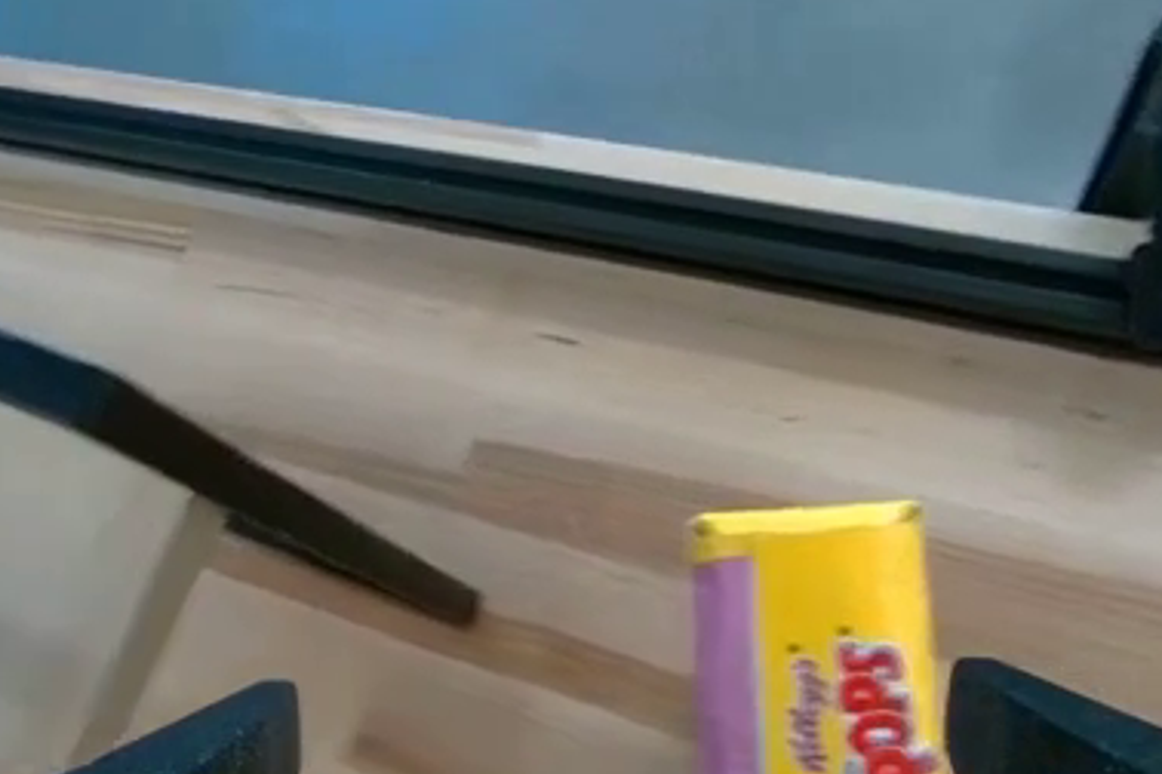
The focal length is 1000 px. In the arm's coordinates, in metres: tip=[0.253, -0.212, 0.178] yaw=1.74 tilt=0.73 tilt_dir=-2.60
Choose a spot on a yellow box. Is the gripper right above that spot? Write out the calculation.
Yellow box: at (822, 760)
Where the gripper would land: (707, 754)
Gap right in the picture ≈ 0.019 m
Gap up in the picture ≈ -0.002 m
Picture right, in the arm's axes = (cos(yaw), sin(yaw)) = (cos(1.74), sin(1.74)) = (-0.168, 0.986)
Picture up, in the arm's axes = (-sin(yaw), cos(yaw)) = (-0.986, -0.168)
Move = gap right × picture right + gap up × picture up = 0.019 × (-0.168, 0.986) + (-0.002) × (-0.986, -0.168) = (-0.001, 0.019) m
New position = tip + move = (0.253, -0.212) + (-0.001, 0.019) = (0.252, -0.193) m
Distance to move = √((-0.001)² + 0.019²) = 0.019 m
Lined up (within 0.02 m)? 0.019 < 0.02, so yes
